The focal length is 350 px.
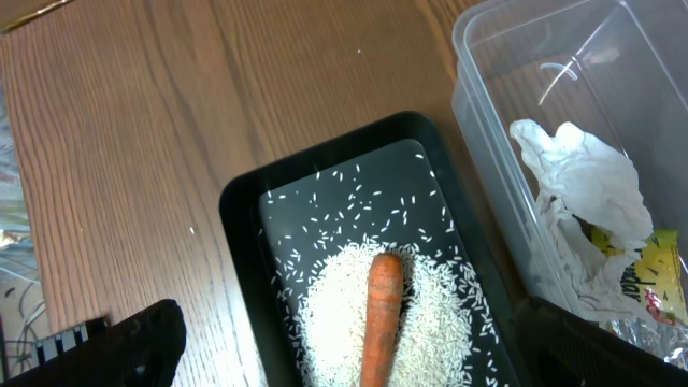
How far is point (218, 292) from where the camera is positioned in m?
0.314

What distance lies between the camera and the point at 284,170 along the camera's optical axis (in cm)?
29.8

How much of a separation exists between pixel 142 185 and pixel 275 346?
205mm

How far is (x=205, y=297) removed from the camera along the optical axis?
0.315 meters

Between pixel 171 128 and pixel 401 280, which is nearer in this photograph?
pixel 401 280

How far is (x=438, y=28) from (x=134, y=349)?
0.335 metres

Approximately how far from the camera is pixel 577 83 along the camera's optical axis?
0.966 ft

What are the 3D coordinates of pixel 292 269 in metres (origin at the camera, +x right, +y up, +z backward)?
(-0.047, -0.066, -0.305)

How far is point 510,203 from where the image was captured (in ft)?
0.746

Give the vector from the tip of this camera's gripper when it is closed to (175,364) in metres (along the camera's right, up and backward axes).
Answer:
(-0.047, -0.014, -0.001)

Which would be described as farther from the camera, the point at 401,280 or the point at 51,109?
the point at 51,109

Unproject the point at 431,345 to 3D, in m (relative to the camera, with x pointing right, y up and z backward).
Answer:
(0.068, -0.121, -0.278)

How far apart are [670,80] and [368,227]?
0.753 ft

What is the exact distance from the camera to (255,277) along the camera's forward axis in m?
0.291

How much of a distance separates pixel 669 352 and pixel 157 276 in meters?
0.419

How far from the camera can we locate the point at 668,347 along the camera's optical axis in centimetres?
25.0

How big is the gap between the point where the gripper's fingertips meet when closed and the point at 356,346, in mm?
213

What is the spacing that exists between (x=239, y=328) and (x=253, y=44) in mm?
271

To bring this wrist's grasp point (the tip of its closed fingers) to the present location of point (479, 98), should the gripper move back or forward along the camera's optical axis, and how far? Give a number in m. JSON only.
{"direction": "forward", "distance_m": 0.113}

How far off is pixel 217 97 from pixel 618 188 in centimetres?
35.0

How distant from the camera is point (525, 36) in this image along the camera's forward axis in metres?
0.255

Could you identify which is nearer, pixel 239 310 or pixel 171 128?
pixel 239 310

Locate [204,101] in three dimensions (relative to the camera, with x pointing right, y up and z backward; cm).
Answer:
(-14.1, 9.2, -34.6)

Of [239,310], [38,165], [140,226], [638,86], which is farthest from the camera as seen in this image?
[38,165]

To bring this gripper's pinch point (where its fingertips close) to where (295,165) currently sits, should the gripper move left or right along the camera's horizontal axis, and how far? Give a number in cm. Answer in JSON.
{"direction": "left", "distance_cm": 4.3}

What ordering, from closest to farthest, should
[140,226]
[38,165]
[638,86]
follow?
[638,86] < [140,226] < [38,165]

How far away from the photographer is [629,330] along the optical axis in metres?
0.254
